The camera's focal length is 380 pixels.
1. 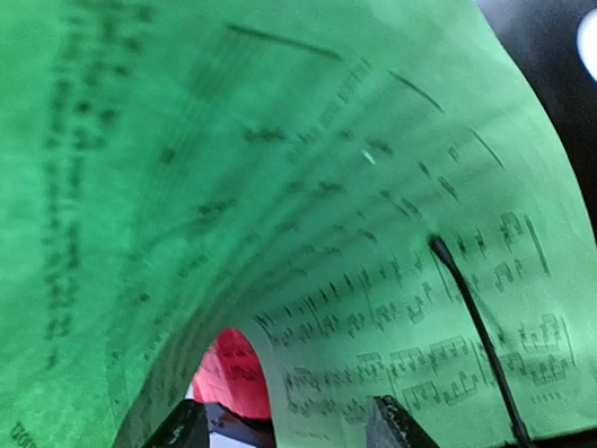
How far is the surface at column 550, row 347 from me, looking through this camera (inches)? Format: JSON {"result_in": 5}
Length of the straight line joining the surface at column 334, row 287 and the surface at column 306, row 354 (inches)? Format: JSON {"result_in": 2}
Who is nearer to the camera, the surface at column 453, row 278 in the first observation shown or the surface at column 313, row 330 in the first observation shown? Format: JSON {"result": "surface at column 453, row 278 in the first observation shown"}
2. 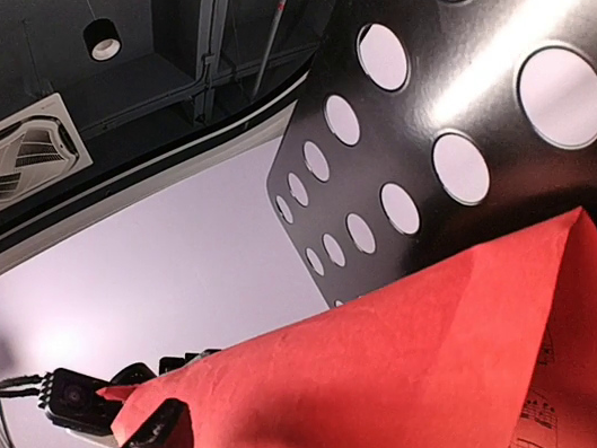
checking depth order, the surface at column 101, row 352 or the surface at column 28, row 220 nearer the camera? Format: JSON {"result": "surface at column 101, row 352"}
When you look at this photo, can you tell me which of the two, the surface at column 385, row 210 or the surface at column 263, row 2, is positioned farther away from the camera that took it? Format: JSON {"result": "surface at column 263, row 2"}
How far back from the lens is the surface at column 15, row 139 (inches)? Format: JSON {"result_in": 69}
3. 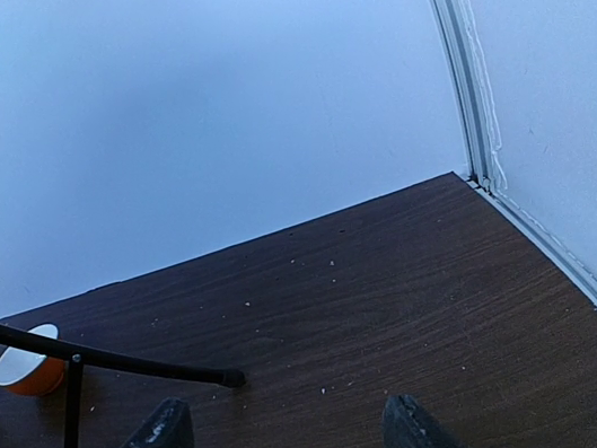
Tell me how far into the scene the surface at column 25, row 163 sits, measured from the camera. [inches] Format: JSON {"result_in": 21}
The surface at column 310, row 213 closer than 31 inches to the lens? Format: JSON {"result": true}
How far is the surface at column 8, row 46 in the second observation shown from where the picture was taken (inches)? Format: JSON {"result_in": 70}
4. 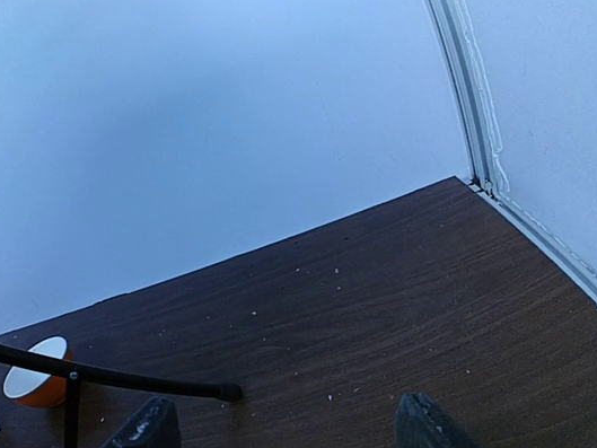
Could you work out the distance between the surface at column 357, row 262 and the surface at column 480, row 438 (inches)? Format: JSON {"result_in": 11}
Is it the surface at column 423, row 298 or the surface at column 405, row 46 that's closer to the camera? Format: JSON {"result": "surface at column 423, row 298"}
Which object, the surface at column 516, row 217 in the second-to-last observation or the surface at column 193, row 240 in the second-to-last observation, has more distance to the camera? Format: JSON {"result": "surface at column 193, row 240 in the second-to-last observation"}
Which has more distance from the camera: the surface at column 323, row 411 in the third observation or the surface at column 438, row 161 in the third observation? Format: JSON {"result": "surface at column 438, row 161 in the third observation"}
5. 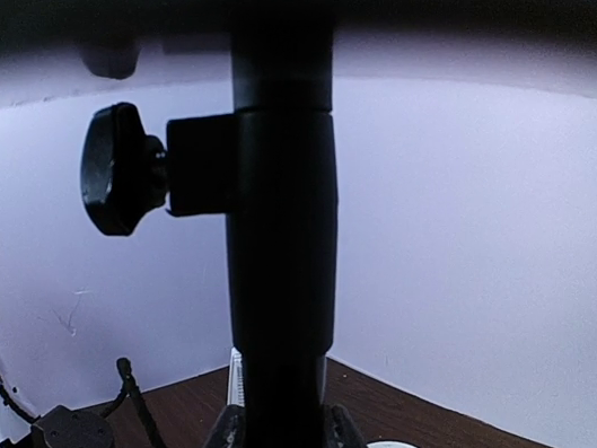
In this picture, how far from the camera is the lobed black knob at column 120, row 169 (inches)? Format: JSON {"result_in": 3}
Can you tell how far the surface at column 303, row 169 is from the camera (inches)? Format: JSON {"result_in": 3}
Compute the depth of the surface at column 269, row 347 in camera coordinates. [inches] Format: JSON {"result_in": 3}
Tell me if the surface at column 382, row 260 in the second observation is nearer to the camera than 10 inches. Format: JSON {"result": true}
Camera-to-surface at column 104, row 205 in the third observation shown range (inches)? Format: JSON {"result_in": 22}
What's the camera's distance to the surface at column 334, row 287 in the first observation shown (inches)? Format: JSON {"result_in": 7}
